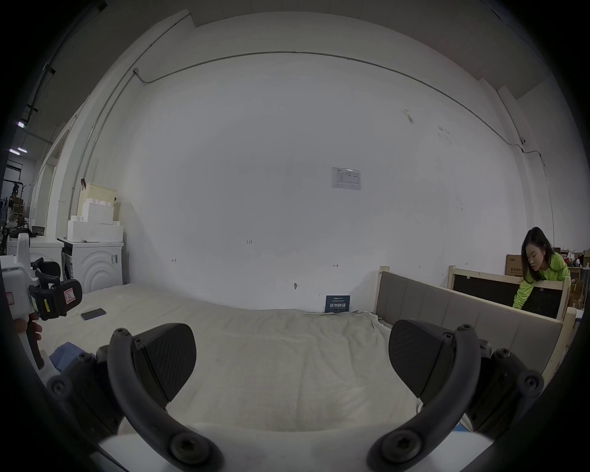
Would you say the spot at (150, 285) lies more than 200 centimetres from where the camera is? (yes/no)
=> no
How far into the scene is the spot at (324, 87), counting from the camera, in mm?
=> about 1253 millimetres
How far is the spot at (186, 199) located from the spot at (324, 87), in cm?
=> about 161.4 centimetres
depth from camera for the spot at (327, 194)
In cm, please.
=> about 121.5 centimetres
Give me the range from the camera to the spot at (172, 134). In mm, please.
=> about 1212 millimetres
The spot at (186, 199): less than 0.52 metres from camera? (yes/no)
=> no
